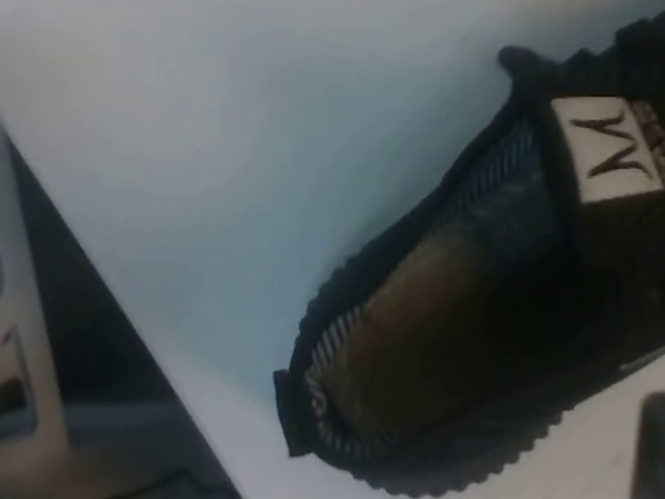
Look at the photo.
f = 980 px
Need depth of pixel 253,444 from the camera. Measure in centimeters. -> The camera is 33.9 centimeters from pixel 253,444.
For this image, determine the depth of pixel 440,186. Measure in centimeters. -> About 32.4 centimeters from the camera.
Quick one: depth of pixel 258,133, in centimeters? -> The depth is 36.0 centimeters.
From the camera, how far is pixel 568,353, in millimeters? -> Pixel 568,353 sits about 269 millimeters away.
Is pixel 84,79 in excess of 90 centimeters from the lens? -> No.
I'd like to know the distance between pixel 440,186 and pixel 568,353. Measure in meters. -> Looks like 0.080 meters.
